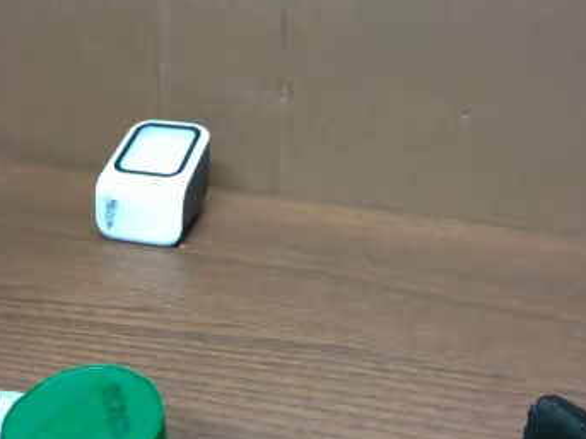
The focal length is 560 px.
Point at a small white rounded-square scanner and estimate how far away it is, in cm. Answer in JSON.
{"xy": [154, 178], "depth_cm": 52.5}
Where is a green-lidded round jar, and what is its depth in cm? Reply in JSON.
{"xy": [82, 431], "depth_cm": 22.3}
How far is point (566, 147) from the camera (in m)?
0.543
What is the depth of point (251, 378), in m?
0.372
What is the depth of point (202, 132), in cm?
57.1
